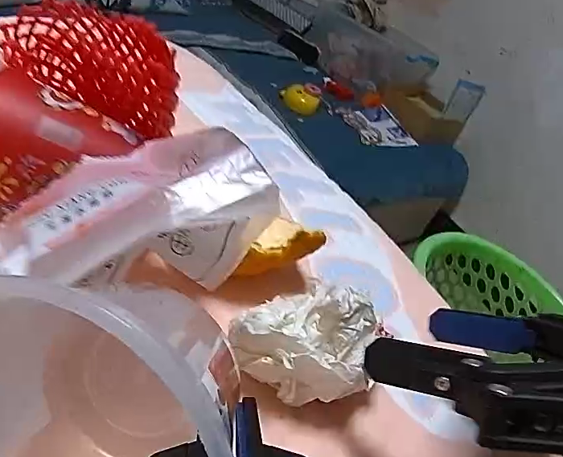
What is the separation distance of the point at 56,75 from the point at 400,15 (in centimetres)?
184.8

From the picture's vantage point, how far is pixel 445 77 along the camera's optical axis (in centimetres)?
172.3

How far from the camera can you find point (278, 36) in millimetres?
1859

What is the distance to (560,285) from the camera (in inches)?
58.80

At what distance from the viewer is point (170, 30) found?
1.635 meters

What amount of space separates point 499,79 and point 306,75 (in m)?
0.682

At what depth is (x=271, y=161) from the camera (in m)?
0.413

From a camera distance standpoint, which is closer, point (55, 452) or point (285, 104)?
point (55, 452)

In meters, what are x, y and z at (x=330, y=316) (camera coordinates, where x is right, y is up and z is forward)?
(0.022, -0.039, 0.220)

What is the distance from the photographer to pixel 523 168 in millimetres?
1556

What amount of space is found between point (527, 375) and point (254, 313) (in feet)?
0.388

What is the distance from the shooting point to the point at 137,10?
1724mm

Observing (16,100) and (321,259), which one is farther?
(321,259)

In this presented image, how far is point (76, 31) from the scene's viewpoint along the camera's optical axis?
0.782 feet

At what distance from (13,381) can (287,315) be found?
123mm

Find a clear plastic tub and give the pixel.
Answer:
(30,384)

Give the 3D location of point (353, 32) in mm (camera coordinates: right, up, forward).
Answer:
(265, 692, 1644)

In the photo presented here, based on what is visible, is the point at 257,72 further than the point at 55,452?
Yes
